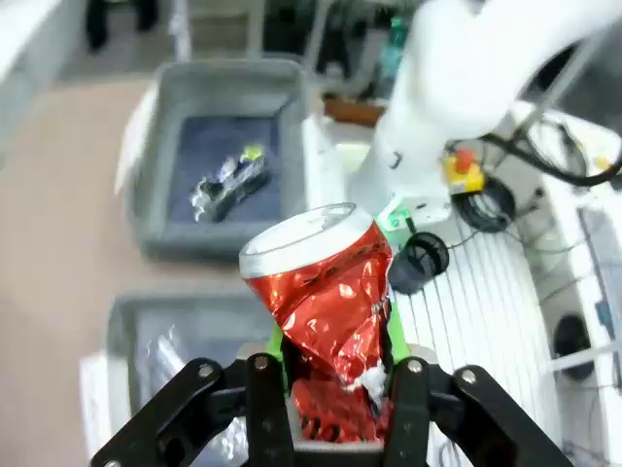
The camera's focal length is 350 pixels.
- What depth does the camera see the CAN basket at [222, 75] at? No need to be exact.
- 20 inches
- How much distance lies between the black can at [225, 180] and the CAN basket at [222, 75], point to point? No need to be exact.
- 7 inches
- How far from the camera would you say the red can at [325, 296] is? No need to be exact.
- 4 inches
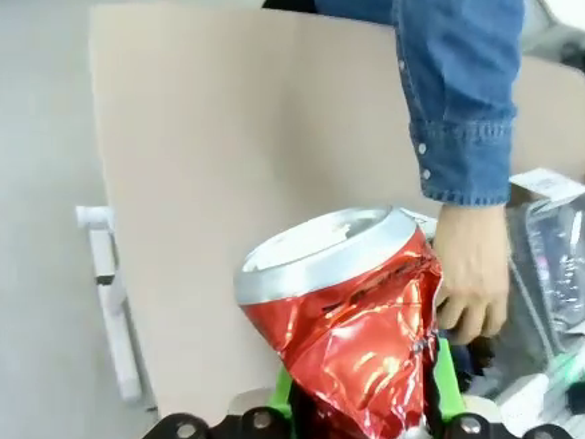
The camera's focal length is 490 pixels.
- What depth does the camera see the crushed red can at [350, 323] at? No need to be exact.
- 4 inches
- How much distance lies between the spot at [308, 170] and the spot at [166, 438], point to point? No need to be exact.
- 20 inches
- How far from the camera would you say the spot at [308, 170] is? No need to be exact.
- 23 inches
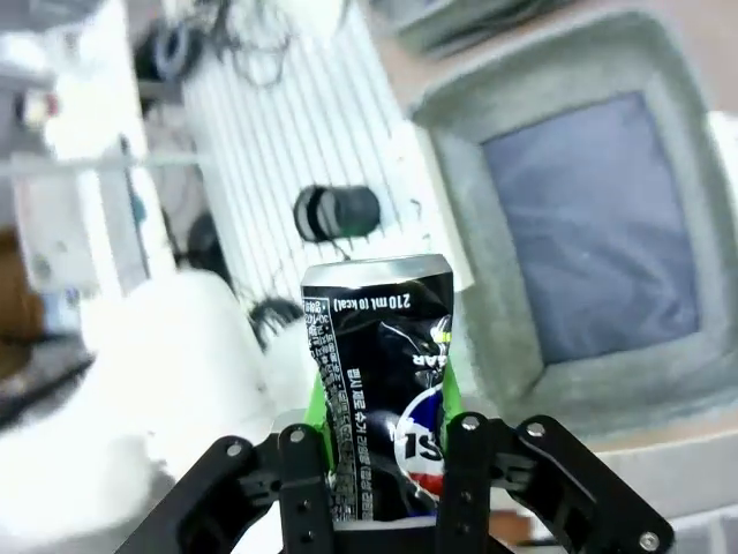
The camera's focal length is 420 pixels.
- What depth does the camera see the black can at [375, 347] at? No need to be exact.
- 5 inches
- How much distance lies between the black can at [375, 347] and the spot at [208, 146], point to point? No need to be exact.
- 31 inches
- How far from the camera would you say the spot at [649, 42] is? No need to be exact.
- 9 inches
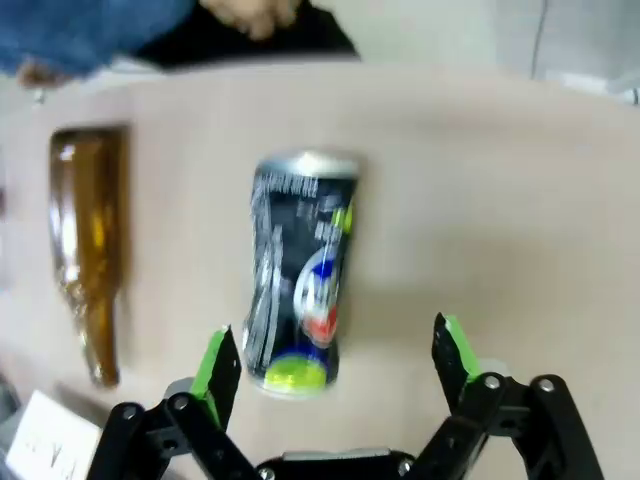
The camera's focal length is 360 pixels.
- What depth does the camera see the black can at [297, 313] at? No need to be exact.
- 7 inches
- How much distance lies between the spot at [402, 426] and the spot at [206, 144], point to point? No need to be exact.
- 9 inches
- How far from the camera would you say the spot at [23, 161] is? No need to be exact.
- 11 inches
